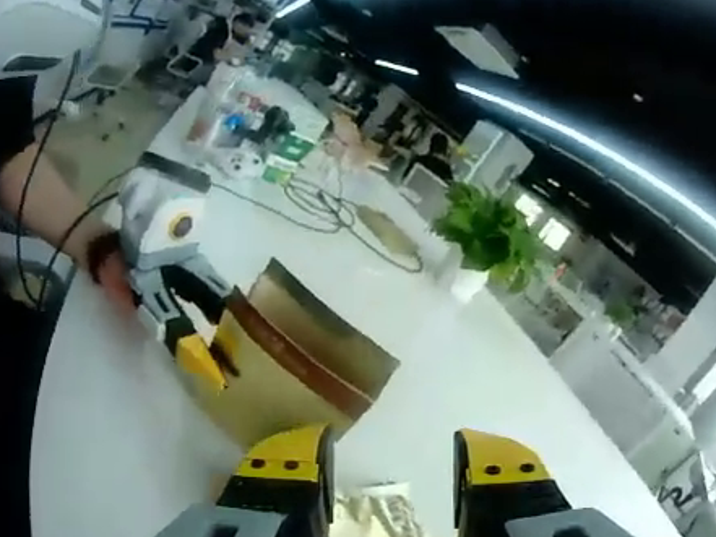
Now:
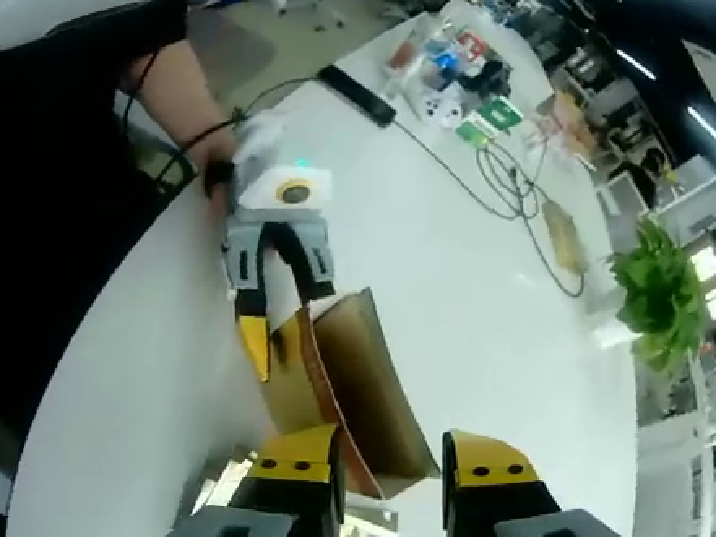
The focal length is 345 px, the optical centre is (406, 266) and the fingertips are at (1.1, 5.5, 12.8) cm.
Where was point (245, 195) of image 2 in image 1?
[144, 241]
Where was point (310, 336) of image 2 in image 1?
[258, 315]
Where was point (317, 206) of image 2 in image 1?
[197, 239]
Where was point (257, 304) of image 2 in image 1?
[186, 327]
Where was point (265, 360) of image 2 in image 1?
[217, 368]
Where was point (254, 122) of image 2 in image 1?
[131, 183]
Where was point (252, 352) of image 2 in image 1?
[202, 367]
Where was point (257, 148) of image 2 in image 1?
[140, 203]
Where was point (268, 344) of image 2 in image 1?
[212, 355]
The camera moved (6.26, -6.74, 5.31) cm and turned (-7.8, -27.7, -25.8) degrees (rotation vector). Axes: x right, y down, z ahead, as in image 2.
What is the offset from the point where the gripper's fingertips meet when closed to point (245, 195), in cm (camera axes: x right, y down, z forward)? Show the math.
In image 1: (144, 241)
Lens distortion: too large to triangulate
Depth by eye ≈ 23.2 cm
Right of the camera ≈ -11.9 cm
Down from the camera ≈ -5.3 cm
Offset = (right, down, depth) - fingertips = (-11.9, -5.3, 23.2) - (1.1, 5.5, 12.8) = (-13.0, -10.8, 10.4) cm
Would the fingertips close on that exact spot? no
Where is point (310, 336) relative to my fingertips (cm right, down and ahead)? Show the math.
In image 1: (258, 315)
Lens distortion: too large to triangulate
Depth by eye ≈ 18.7 cm
Right of the camera ≈ -5.4 cm
Down from the camera ≈ 4.0 cm
Offset = (right, down, depth) - fingertips = (-5.4, 4.0, 18.7) - (1.1, 5.5, 12.8) = (-6.5, -1.5, 5.9) cm
Would the fingertips close on that exact spot? no
